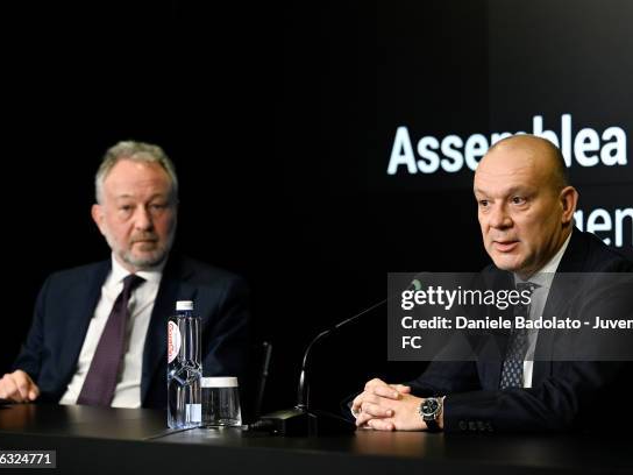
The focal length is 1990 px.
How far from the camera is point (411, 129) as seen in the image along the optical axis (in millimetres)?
8366

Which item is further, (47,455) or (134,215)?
(134,215)

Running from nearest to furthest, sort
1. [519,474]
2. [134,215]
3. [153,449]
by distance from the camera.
[519,474] < [153,449] < [134,215]

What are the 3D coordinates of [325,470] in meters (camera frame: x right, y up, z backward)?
(0.02, -0.44, -3.79)

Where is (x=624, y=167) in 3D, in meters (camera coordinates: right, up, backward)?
(1.17, 0.27, -7.56)

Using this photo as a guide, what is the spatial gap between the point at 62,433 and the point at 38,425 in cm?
40

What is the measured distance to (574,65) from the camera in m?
7.77

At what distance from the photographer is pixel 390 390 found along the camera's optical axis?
4.78m

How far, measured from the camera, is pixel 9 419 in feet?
17.0

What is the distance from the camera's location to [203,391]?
4716 mm

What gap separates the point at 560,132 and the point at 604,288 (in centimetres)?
265

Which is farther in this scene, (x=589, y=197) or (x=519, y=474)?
(x=589, y=197)

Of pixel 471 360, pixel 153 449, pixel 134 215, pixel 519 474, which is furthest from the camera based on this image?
pixel 134 215

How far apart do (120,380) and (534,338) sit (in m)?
2.14

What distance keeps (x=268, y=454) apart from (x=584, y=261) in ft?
5.80

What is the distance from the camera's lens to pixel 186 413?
469 cm

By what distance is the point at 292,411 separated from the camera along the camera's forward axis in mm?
4492

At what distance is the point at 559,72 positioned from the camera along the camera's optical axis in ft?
25.6

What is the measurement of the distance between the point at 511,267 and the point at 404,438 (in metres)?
1.46

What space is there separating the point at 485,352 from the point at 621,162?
2205mm

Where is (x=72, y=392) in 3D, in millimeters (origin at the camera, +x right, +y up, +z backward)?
(-873, -556, -7136)

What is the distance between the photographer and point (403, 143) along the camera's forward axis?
8397mm

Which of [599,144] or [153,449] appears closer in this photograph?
[153,449]
